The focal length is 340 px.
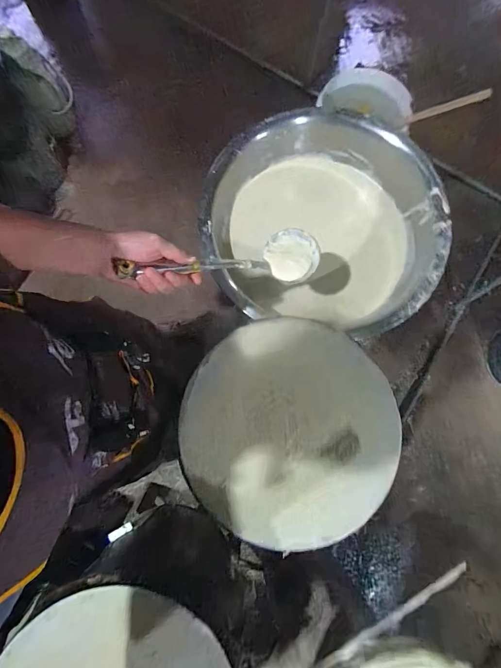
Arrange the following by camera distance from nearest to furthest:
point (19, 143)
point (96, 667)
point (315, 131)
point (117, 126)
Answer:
point (96, 667), point (315, 131), point (19, 143), point (117, 126)

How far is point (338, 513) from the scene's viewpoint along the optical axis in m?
0.572

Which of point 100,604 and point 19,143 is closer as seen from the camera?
point 100,604

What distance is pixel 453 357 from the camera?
1681mm

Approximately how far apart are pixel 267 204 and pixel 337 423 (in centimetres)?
58.2

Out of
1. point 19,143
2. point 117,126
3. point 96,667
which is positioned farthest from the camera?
point 117,126

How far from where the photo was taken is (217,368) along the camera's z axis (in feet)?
2.024

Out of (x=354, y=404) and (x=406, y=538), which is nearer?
(x=354, y=404)

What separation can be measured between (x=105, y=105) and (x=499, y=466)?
2.552m

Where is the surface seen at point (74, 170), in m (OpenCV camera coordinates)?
(-0.860, -0.796, 1.635)

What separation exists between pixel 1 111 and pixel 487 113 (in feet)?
7.367

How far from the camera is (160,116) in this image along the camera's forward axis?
1751 mm

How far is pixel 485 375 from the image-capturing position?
1585mm

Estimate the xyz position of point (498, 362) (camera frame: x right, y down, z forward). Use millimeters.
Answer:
(1156, 135, 1564)

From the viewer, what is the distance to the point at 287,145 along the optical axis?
86.5 cm

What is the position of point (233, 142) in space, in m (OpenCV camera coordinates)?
(-0.040, -0.459, 0.804)

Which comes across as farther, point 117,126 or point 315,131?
point 117,126

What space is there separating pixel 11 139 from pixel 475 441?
2.274 meters

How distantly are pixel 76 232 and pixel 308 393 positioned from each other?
0.431 metres

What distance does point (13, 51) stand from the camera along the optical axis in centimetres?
128.0

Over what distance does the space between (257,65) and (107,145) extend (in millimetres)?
886

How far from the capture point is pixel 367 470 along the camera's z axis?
1.901 feet

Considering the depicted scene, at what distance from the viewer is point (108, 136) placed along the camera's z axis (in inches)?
67.24
